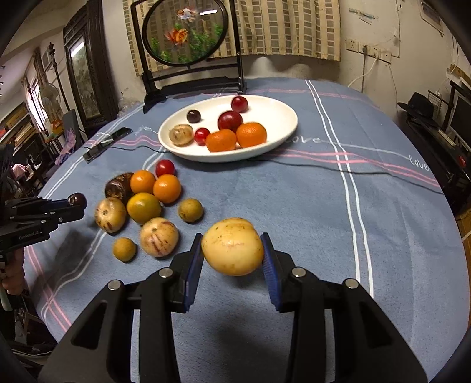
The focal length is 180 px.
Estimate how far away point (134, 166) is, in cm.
29.3
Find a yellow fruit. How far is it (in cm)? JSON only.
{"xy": [143, 206], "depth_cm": 18.3}
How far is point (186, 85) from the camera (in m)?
0.529
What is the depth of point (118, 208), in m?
0.191
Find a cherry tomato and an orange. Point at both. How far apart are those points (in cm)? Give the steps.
Cherry tomato: pixel (164, 166), depth: about 23.9 cm
Orange: pixel (250, 133), depth: about 24.4 cm
Gap in the image plane: about 13.0 cm
Depth gap = 24.4 - 23.9 = 0.5 cm
Straight-line distance = sqrt(gap in the image plane^2 + depth gap^2) = sqrt(13.0^2 + 0.5^2) = 13.0 cm
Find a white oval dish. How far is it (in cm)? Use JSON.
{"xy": [278, 118], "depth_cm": 32.0}
